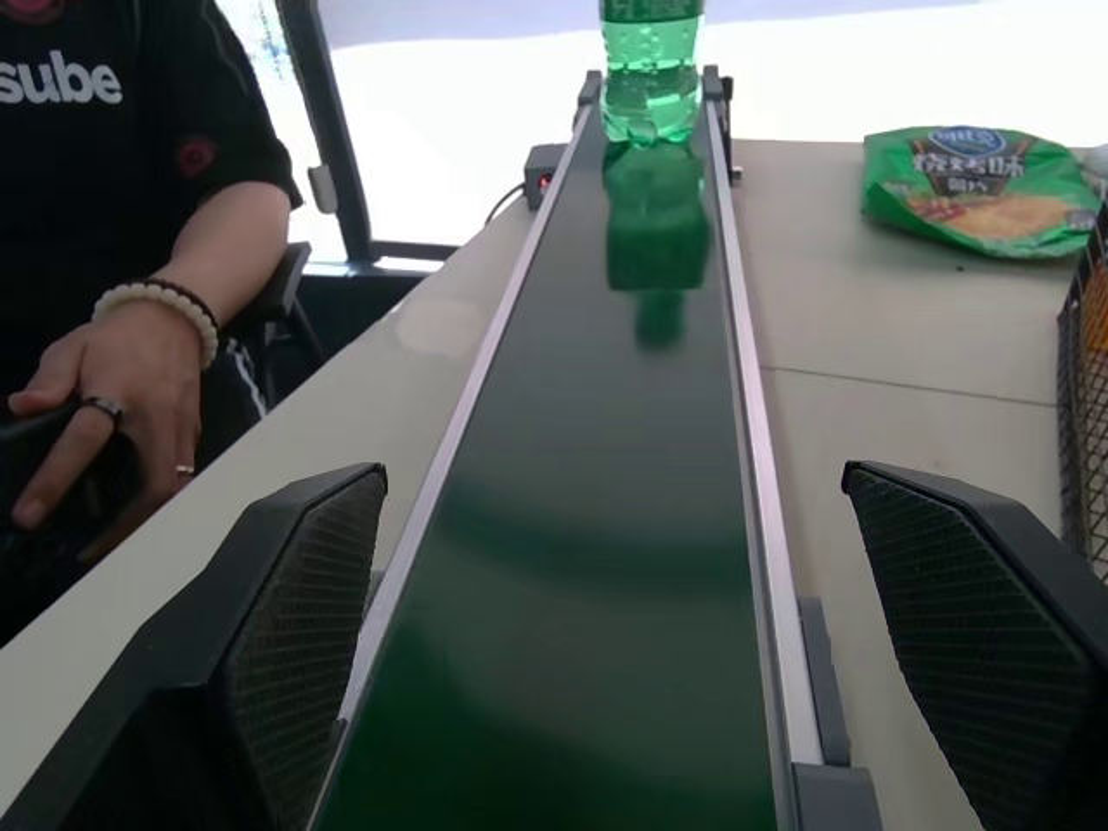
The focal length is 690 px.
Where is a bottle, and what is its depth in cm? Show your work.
Location: (651, 90)
Opposite edges: (608, 72), (696, 72)
Span in the image = 696 - 608 = 88 px
True span ≈ 5.5 cm
Distance = focal length · true span / span in the image = 690 · 5.5 / 88 = 43.1 cm
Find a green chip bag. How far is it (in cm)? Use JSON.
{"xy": [994, 191], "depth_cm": 44.6}
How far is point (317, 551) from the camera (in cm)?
7.8
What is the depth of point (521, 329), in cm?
25.8
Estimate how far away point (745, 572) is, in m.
0.163
